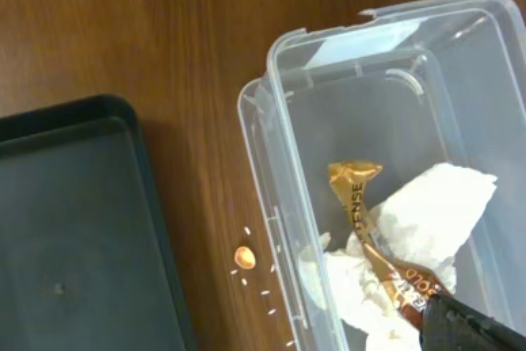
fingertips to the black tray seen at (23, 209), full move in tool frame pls 15.2 centimetres to the left, then 11.4 centimetres down, then 23.0 centimetres forward.
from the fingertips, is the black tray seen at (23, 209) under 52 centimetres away Yes.
